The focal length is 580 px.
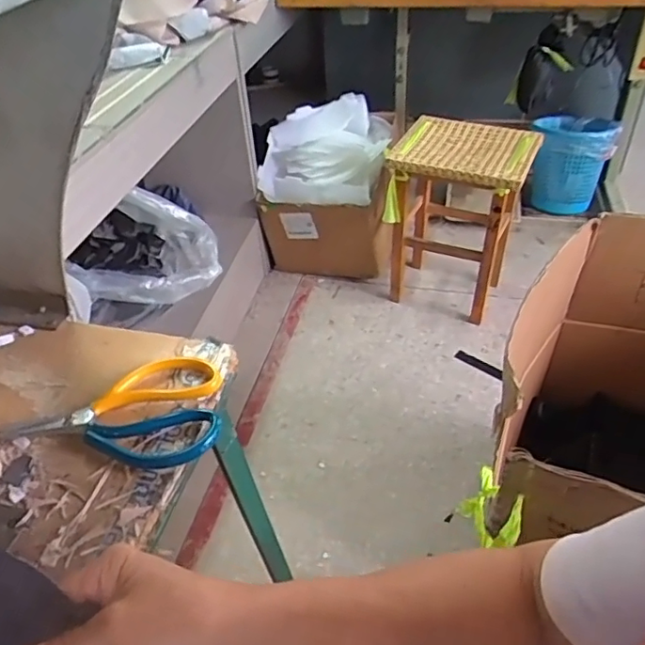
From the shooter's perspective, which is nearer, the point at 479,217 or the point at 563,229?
the point at 479,217

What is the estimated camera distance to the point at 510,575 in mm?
357

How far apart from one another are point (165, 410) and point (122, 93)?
91.6 centimetres

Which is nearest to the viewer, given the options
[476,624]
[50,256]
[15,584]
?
[15,584]

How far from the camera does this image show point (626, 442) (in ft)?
4.01

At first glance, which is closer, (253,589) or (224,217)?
(253,589)

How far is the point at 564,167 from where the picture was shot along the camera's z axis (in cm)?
193.6

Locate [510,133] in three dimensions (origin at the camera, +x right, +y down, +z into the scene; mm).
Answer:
(484, -486, 1489)

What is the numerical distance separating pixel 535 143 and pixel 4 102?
1319mm

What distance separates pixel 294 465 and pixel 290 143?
1.02 metres

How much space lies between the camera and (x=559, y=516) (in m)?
0.70

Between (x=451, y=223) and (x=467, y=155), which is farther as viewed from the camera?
(x=451, y=223)

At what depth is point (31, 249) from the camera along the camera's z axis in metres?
0.53

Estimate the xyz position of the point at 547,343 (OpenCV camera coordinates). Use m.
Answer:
(0.451, 0.042, 1.155)

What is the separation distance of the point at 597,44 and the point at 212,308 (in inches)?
60.08

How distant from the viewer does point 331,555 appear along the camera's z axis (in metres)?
1.20

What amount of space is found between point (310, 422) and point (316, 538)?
0.32m

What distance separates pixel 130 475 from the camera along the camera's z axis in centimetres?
43.4

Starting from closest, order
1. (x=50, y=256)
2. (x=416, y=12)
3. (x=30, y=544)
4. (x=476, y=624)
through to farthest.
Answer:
(x=476, y=624) < (x=30, y=544) < (x=50, y=256) < (x=416, y=12)

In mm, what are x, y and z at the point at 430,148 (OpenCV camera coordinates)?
(276, -447, 1480)

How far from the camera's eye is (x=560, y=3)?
148.2cm

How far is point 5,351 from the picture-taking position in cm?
55.2
